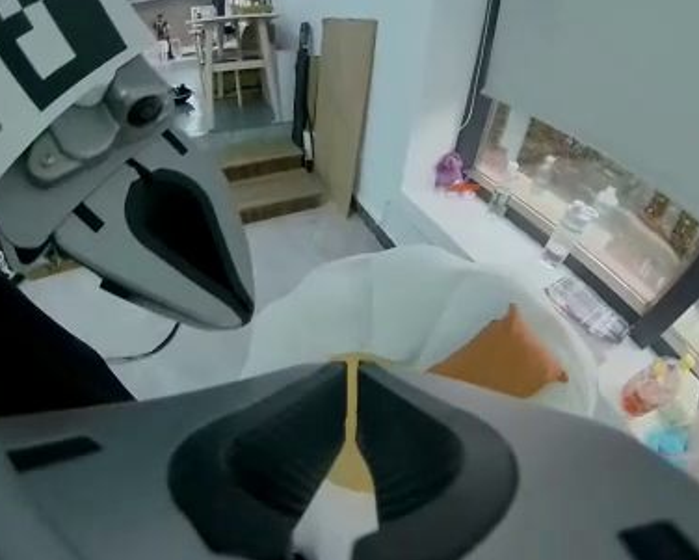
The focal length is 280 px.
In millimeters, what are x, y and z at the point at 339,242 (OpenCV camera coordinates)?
(-55, -194, 1467)

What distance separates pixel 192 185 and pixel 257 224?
4.808 ft

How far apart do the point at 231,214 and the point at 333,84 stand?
4.988 ft

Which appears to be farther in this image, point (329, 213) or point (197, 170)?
point (329, 213)

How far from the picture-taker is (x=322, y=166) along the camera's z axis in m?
1.715

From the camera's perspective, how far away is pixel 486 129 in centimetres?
99.7

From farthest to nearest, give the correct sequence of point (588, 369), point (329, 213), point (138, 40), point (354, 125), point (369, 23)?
point (329, 213) > point (354, 125) > point (369, 23) > point (588, 369) > point (138, 40)

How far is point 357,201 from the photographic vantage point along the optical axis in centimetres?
152.4

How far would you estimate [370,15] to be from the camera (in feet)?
2.755

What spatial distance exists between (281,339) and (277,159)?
1.291 m

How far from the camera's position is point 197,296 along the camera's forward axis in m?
0.134

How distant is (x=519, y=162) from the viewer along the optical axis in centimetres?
103.9

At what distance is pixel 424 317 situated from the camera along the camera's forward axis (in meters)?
0.777

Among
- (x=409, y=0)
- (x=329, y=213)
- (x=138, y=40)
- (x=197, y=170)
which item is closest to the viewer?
(x=138, y=40)

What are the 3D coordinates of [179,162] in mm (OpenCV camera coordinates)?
(-96, -62, 134)

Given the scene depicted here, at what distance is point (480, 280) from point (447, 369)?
9.52 inches

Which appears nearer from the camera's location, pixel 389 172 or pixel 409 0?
pixel 409 0

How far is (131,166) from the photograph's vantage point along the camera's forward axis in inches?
4.55

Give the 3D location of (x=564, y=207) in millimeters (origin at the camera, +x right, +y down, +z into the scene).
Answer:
(867, -262, 933)

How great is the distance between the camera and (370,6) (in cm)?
81.5

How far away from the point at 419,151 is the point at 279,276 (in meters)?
0.832

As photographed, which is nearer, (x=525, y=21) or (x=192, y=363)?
(x=525, y=21)

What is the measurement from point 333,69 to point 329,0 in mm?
392
